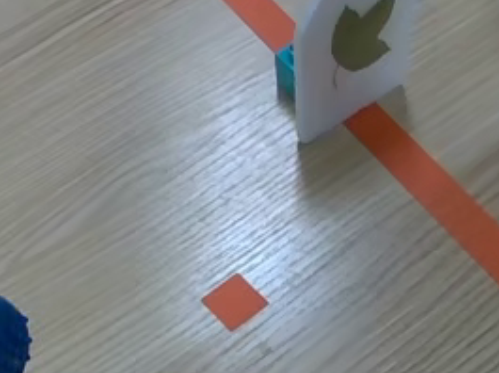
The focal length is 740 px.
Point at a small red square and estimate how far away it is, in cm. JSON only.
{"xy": [232, 300], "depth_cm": 30.8}
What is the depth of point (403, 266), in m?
0.312
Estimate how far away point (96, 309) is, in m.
0.310
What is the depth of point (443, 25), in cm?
36.5
